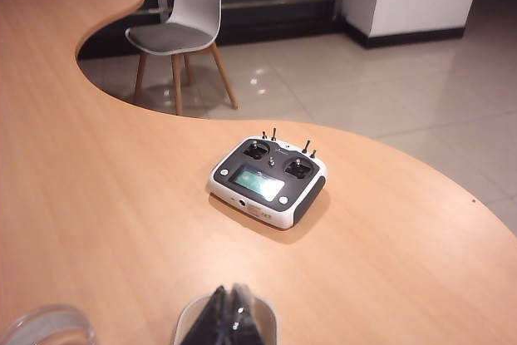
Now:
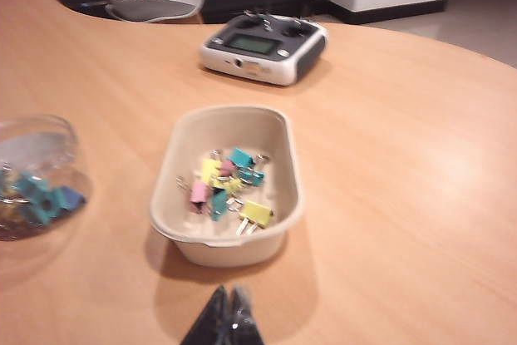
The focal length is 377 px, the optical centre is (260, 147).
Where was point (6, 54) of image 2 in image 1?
[31, 152]
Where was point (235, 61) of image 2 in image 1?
[239, 201]
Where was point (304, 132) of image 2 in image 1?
[295, 302]
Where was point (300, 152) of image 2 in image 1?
[288, 332]
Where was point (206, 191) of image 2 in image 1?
out of view
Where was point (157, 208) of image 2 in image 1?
out of view
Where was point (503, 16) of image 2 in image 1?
out of view
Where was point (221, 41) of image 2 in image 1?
[228, 175]
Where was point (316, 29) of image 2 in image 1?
[316, 168]
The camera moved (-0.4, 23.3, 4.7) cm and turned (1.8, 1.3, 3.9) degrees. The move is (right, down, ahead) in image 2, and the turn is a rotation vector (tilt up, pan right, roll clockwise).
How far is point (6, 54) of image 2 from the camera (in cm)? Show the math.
Match in image 1: (31, 152)
Lens distortion: small
Without the rotation = (31, 152) rotated by (-1.8, -1.3, -3.9) degrees = (20, 180)
Disparity in y = 180 - 54 = 126 px
Pixels from centre = 180 - 147 = 33 px
Depth = (focal length × move down - pixels from centre × move ahead) / disparity = (377 × 23.3 - 33 × 4.7) / 126 = (8784.1 - 155.1) / 126 = 8629 / 126 = 68.5 cm
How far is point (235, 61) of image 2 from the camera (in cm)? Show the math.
Match in image 1: (239, 201)
Lens distortion: small
Without the rotation = (239, 201) rotated by (-1.8, -1.3, -3.9) degrees = (234, 215)
Disparity in y = 215 - 61 = 154 px
Pixels from centre = 215 - 147 = 68 px
Depth = (focal length × move down - pixels from centre × move ahead) / disparity = (377 × 23.3 - 68 × 4.7) / 154 = (8784.1 - 319.6) / 154 = 8464.5 / 154 = 55.0 cm
